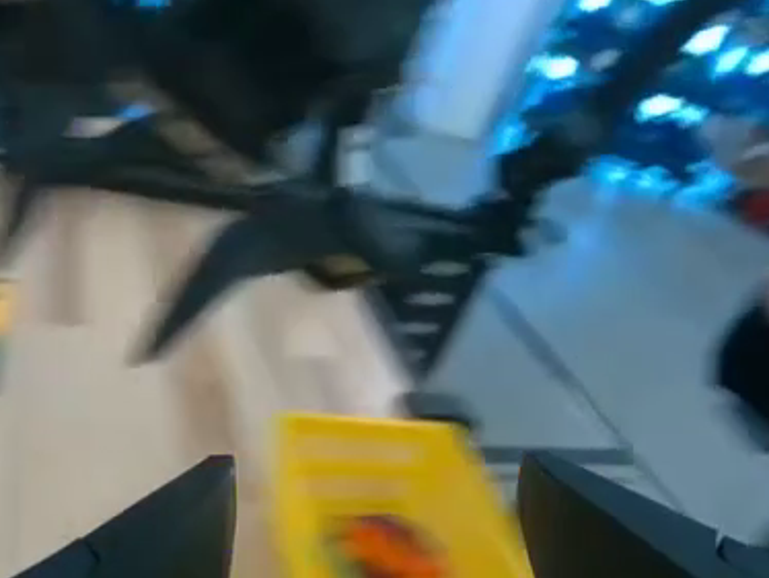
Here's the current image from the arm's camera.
1. Is the basket @ (x=364, y=465) less than 20 centimetres away from the gripper tips or not? Return JSON.
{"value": false}
